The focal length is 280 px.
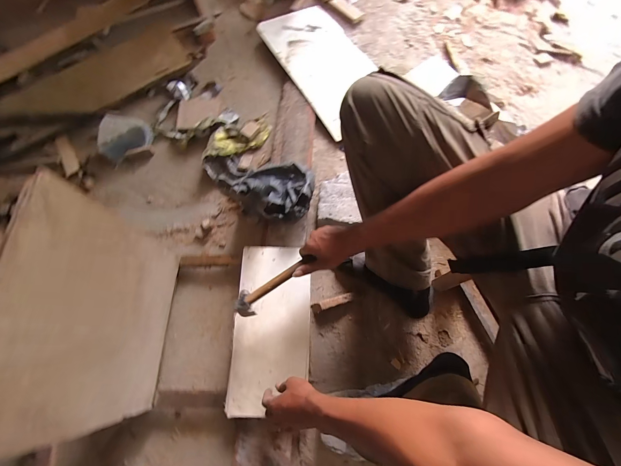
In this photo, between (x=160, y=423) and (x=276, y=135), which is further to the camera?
(x=276, y=135)

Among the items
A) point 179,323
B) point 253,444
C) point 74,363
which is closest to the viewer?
point 74,363

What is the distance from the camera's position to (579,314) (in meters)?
0.274

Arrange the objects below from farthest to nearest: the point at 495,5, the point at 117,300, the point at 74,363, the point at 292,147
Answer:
the point at 495,5, the point at 292,147, the point at 117,300, the point at 74,363

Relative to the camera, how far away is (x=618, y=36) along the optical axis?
996mm

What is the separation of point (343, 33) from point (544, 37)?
0.734 meters

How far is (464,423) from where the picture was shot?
252 mm

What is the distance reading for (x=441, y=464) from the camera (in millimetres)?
246

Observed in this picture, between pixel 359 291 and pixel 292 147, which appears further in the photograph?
pixel 292 147

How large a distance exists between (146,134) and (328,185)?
583 millimetres

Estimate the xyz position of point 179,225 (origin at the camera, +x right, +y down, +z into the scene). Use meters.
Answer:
(-0.372, -0.021, 0.790)

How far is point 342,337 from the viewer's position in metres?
0.676

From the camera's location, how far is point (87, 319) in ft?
1.491

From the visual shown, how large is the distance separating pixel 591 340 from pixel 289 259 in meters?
0.535

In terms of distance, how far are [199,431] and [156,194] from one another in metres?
0.628

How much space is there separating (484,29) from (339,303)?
116.4cm

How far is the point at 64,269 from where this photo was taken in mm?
409

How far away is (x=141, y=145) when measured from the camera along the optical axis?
33.61 inches

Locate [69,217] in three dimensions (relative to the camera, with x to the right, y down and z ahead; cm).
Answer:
(-35.5, -2.3, 41.0)

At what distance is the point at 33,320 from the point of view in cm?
36.9

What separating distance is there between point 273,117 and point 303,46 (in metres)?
0.295

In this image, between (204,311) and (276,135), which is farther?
(276,135)

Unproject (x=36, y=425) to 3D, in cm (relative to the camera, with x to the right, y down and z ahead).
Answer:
(-35.3, 24.8, 35.9)
